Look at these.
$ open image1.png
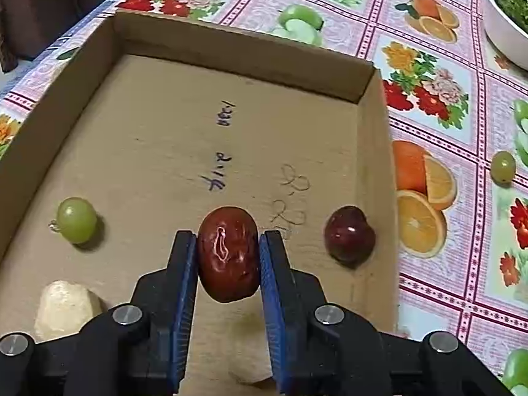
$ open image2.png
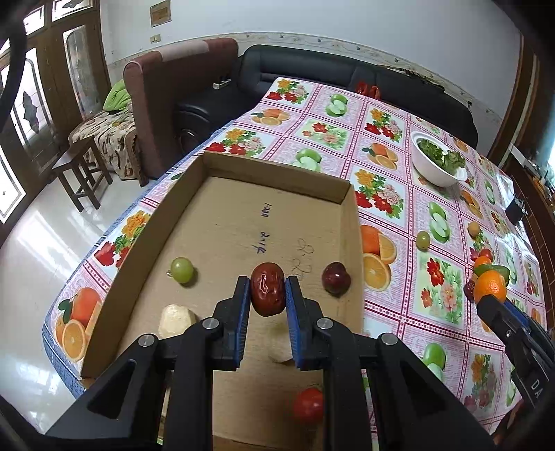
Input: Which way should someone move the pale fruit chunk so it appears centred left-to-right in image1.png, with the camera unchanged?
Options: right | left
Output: right
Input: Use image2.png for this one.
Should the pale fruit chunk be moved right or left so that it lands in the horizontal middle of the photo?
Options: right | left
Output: right
